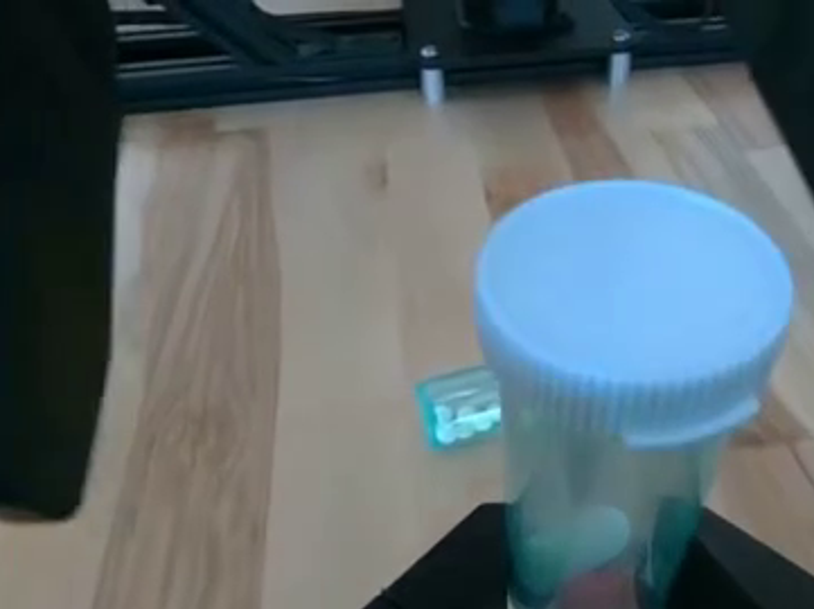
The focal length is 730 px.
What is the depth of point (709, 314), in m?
0.062
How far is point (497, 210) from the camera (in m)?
0.330
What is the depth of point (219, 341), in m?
0.272
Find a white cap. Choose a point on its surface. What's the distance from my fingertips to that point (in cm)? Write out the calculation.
Where the fingertips would meet: pixel (582, 534), depth ≈ 10.9 cm
White cap: pixel (632, 278), depth ≈ 6.5 cm
Ahead = object depth - fingertip depth = 6.5 - 10.9 = -4.4 cm
Right of the fingertips ≈ 0.0 cm
Down from the fingertips ≈ -3.0 cm
Straight-line distance = √(ahead² + right² + down²) = √((-4.4)² + 0.0² + (-3.0)²) = 5.3 cm
